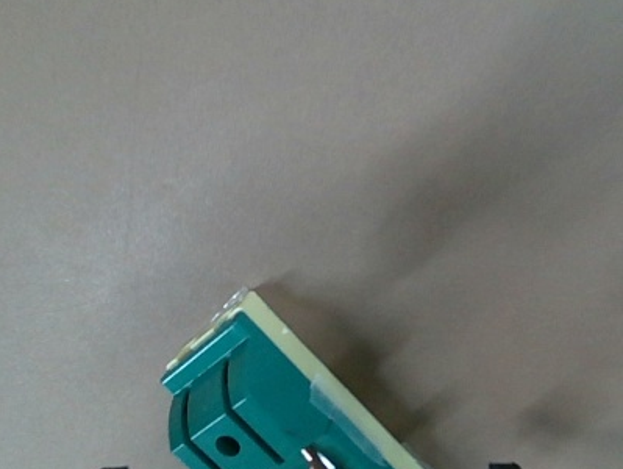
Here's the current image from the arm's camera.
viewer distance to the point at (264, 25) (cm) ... 20.2
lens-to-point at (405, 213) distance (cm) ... 21.2
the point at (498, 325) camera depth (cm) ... 21.8
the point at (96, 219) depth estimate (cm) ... 24.0
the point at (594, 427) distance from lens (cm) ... 22.3
